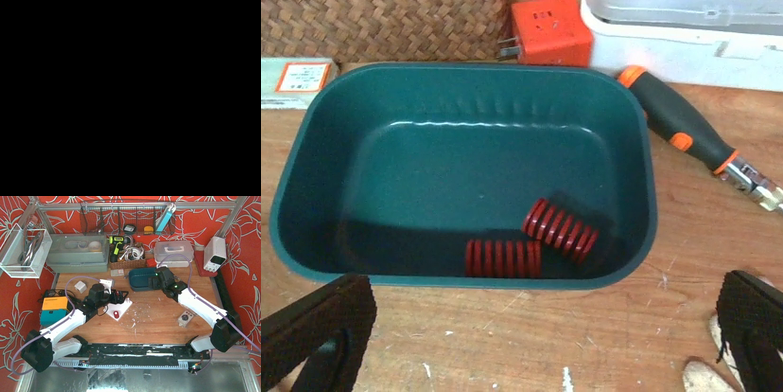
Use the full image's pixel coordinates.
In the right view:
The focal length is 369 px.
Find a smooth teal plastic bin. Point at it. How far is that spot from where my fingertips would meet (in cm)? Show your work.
Where the fingertips would meet: pixel (546, 289), depth ≈ 9.6 cm
Smooth teal plastic bin: pixel (471, 75), depth ≈ 28.6 cm
Forward = object depth - fingertip depth = 28.6 - 9.6 = 19.0 cm
Right of the fingertips ≈ -5.6 cm
Down from the fingertips ≈ -10.1 cm
Total distance = √(forward² + right² + down²) = √(19.0² + (-5.6)² + (-10.1)²) = 22.2 cm
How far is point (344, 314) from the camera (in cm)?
8.3
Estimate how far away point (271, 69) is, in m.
0.34
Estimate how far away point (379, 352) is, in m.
0.25
